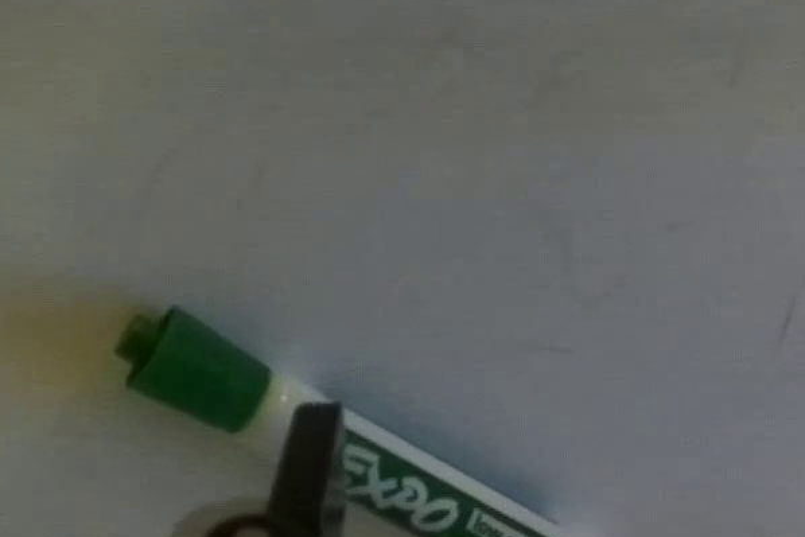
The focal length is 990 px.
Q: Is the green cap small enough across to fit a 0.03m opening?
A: yes
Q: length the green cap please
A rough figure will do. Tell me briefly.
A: Best guess, 0.03m.
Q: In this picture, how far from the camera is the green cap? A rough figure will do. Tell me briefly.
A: It's 0.19m away.
